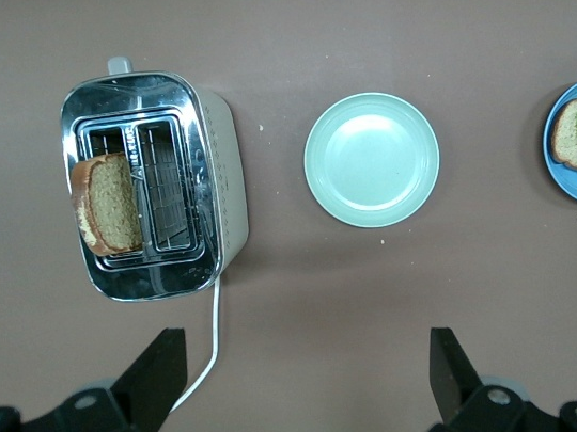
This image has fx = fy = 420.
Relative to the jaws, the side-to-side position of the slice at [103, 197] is 22.6 centimetres to the left.
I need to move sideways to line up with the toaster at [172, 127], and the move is 16.2 centimetres to the left.
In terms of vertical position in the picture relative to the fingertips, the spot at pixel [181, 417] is further down.
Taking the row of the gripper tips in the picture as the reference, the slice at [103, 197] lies above it.
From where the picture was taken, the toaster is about 43.6 centimetres away.
